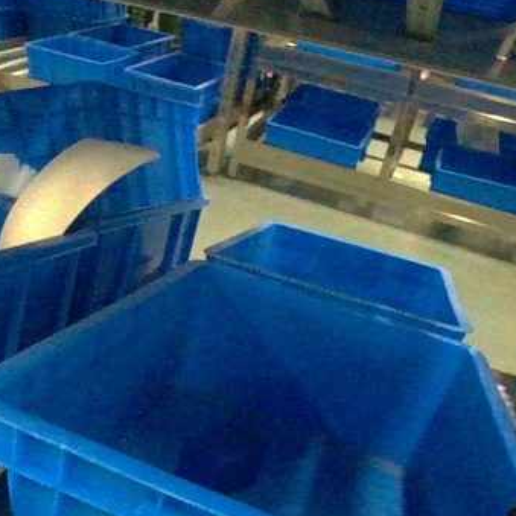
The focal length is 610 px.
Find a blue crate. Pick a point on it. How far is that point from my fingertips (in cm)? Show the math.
Where the fingertips would meet: at (265, 473), depth ~ 10.0 cm
Blue crate: at (401, 289), depth ~ 103.1 cm
Ahead = object depth - fingertip depth = 103.1 - 10.0 = 93.1 cm
Right of the fingertips ~ 31.0 cm
Down from the fingertips ~ -9.9 cm
Distance = sqrt(ahead**2 + right**2 + down**2) = sqrt(93.1**2 + 31.0**2 + (-9.9)**2) = 98.6 cm
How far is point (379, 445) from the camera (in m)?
0.68
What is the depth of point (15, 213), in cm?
69.2
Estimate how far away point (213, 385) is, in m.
0.72
